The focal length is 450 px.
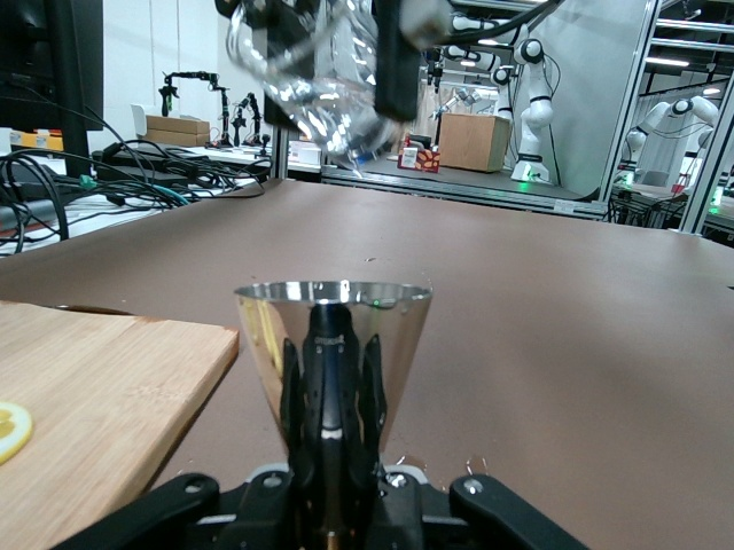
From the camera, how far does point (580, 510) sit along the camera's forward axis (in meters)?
0.221

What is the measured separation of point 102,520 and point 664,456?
0.300 m

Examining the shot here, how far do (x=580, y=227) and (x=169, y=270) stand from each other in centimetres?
98.3

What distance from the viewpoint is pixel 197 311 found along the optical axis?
389 mm

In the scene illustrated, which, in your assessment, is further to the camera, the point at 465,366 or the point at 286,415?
the point at 465,366

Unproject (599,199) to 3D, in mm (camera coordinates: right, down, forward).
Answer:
(949, -333, 1835)

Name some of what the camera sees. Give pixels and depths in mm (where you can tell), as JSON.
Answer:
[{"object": "shiny cone-shaped metal cup", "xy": [333, 338], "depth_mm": 97}, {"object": "beaker", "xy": [314, 69]}]

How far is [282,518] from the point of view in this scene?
0.329 ft

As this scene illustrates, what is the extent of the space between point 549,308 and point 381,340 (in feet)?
1.474

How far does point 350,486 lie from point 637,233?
4.079ft

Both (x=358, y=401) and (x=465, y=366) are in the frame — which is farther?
(x=465, y=366)

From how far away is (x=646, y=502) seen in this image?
23.1 centimetres

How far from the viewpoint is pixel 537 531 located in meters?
0.097

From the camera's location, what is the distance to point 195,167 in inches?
41.06

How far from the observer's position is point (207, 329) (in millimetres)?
321

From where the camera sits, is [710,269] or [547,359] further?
[710,269]

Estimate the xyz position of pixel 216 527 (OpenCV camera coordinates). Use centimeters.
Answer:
(-3.4, 5.5, 9.7)

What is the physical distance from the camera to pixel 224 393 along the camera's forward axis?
27.8 cm
